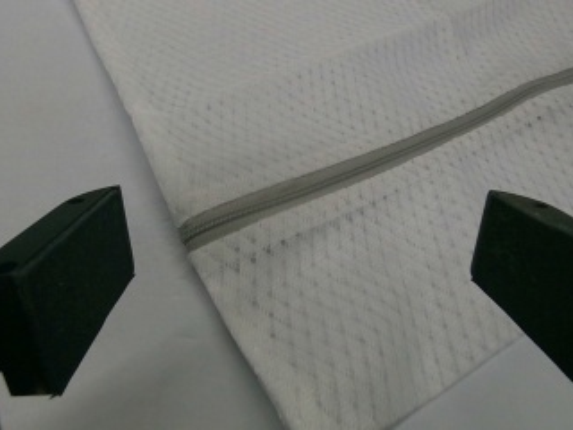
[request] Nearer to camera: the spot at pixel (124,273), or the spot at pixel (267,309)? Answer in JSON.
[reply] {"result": "spot at pixel (124,273)"}
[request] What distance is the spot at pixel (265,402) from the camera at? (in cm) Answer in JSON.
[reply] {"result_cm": 12.4}
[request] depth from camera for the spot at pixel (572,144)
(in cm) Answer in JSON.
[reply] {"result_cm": 19.7}
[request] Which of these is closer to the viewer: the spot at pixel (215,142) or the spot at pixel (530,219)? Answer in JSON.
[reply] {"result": "spot at pixel (530,219)"}
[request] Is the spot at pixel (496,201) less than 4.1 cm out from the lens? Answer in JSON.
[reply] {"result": false}
